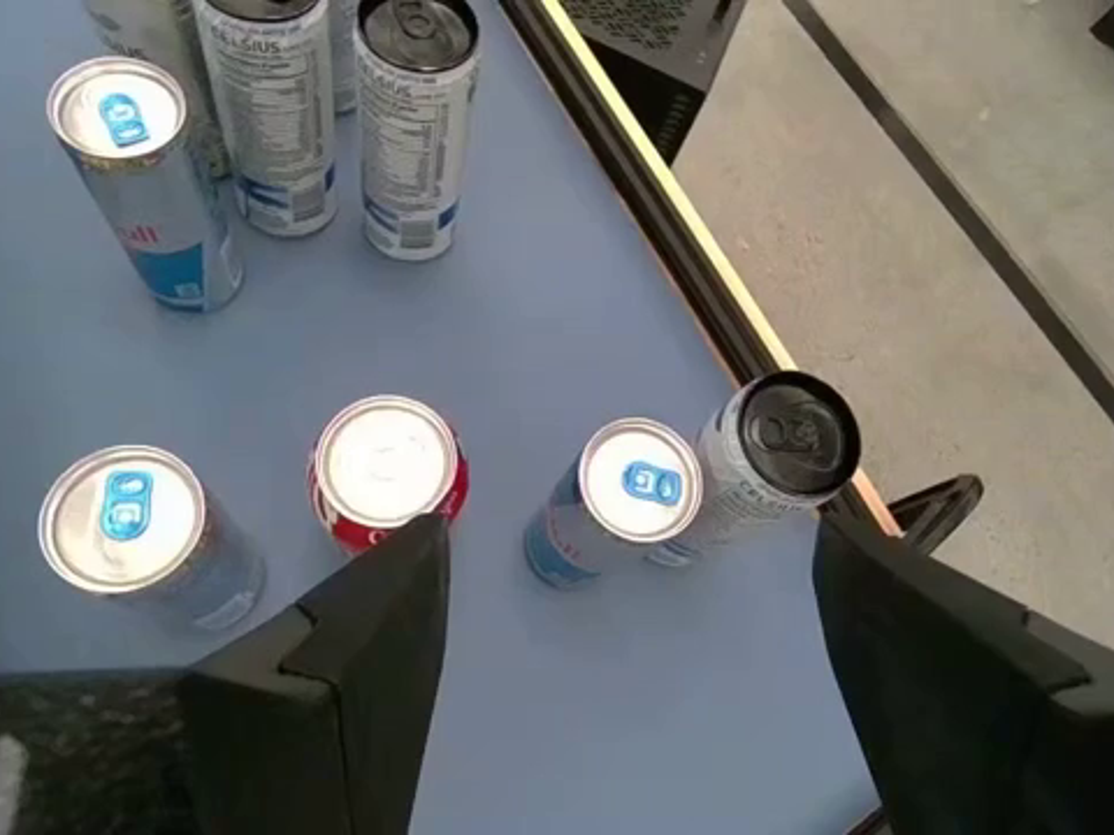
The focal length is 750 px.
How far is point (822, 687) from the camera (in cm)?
42.6
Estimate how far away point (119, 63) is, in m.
0.313
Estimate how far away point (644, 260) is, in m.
0.505
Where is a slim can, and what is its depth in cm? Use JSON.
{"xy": [268, 42], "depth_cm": 32.3}
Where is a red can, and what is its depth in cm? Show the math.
Pixel: (386, 467)
Opposite edges: (310, 493), (457, 441)
Span in the image = √((457 - 310)² + (493 - 441)²) = 156 px
Actual span ≈ 5.9 cm
Depth = focal length · actual span / span in the image = 750 · 5.9 / 156 = 28.4 cm
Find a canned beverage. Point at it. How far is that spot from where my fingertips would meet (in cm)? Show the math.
Where the fingertips would meet: pixel (648, 549), depth ≈ 10.9 cm
Canned beverage: pixel (117, 105), depth ≈ 30.9 cm
Ahead = object depth - fingertip depth = 30.9 - 10.9 = 20.0 cm
Right of the fingertips ≈ -20.1 cm
Down from the fingertips ≈ -15.0 cm
Distance = √(ahead² + right² + down²) = √(20.0² + (-20.1)² + (-15.0)²) = 32.1 cm
